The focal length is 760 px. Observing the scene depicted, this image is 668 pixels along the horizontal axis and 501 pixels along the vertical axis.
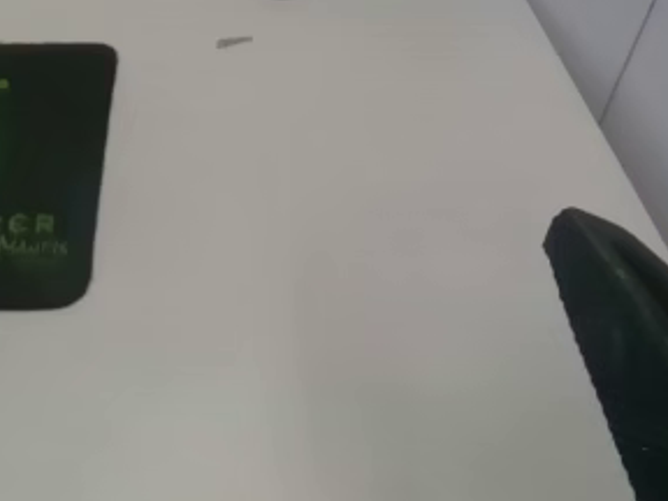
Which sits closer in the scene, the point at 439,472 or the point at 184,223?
the point at 439,472

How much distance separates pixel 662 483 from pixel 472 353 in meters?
0.281

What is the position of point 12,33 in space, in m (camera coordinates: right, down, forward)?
(-0.241, -0.164, 0.537)

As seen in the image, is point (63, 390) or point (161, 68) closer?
point (63, 390)

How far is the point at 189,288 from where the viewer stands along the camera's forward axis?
387mm

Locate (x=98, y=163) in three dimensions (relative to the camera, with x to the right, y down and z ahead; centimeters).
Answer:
(-14.5, -5.4, 44.7)

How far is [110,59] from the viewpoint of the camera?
52.7 cm

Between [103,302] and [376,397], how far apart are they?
0.144 meters

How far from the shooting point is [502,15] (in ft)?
2.043

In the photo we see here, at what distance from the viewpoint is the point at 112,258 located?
1.298 feet

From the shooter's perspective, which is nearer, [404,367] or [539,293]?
[404,367]

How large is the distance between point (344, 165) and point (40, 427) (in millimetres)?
242

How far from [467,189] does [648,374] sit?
368 mm

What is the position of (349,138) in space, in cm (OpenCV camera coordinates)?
(0.8, -7.2, 49.1)

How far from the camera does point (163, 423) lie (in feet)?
1.087

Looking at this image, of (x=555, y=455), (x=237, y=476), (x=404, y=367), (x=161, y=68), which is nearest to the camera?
(x=237, y=476)

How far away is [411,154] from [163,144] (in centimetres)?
15.6

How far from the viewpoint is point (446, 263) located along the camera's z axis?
1.388 ft

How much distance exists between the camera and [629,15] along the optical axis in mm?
522

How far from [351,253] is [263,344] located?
0.079 meters

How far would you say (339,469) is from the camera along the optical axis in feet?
1.074

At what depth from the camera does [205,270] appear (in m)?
0.397

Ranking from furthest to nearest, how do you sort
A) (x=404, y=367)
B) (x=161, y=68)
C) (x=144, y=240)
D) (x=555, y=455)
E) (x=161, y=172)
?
(x=161, y=68), (x=161, y=172), (x=144, y=240), (x=404, y=367), (x=555, y=455)
